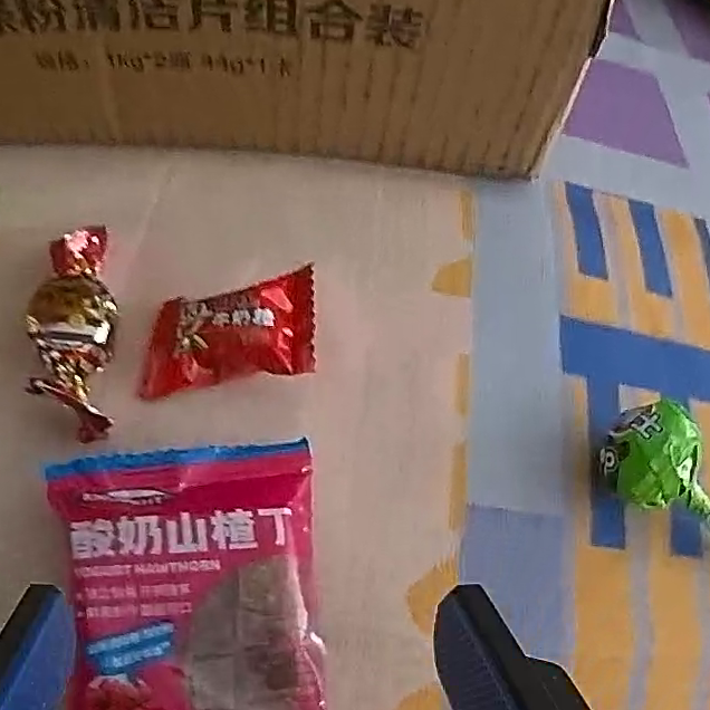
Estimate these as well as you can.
With zero at the image's left edge, would a horizontal ruler reading at the gold-and-red twisted sweet exceed one at the red pouch?
no

If the robot clears objects from right to left in the image, which does it pick first, the gold-and-red twisted sweet or the red candy packet near column 231, row 334?
the red candy packet

Which side of the frame, left or right, holds the red candy packet near column 231, row 334?
left

With the gripper at the image centre, which of its sides is more likely to bump the red pouch, right or left?
left

